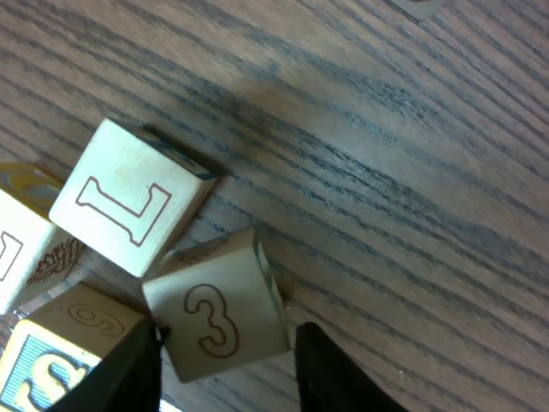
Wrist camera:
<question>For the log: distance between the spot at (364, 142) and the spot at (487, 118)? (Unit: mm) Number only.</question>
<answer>38</answer>
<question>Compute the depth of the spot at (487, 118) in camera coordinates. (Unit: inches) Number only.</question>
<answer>4.7</answer>
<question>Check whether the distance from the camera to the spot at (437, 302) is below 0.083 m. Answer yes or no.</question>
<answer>No</answer>
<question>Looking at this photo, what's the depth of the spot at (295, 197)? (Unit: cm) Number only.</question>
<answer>12.0</answer>
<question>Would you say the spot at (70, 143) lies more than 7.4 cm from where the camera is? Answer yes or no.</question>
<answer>Yes</answer>
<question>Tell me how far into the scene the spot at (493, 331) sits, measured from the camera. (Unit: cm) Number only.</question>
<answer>12.7</answer>
